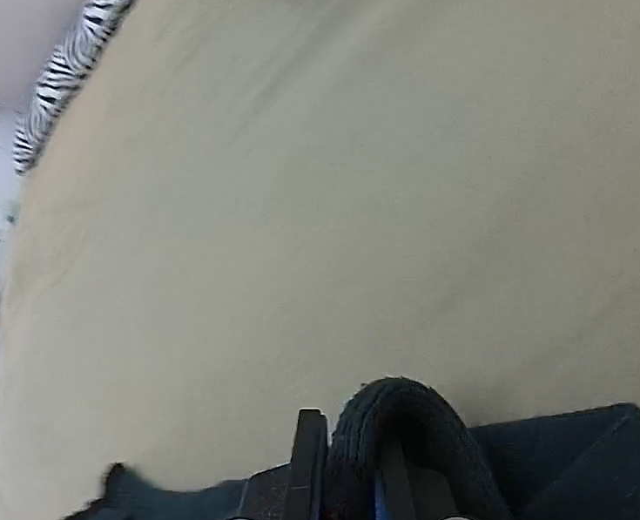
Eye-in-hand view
Is point (632, 353) set back farther from the camera than point (199, 37)? True or false?
false

depth of the garment located at (407, 420)
11.2 centimeters

What distance separates point (118, 233) from the garment located at (407, 420)?
35.7 centimeters

Could you estimate how much farther point (179, 145) is from the camera than point (557, 41)?
22.2 centimeters

Of the two, point (328, 333) and point (37, 331), which one is farther back?
point (37, 331)

What's the distance between point (179, 145) and point (199, 37)?
14.3 centimeters

Tell me the distance from the camera to point (118, 233).
41.6 centimeters

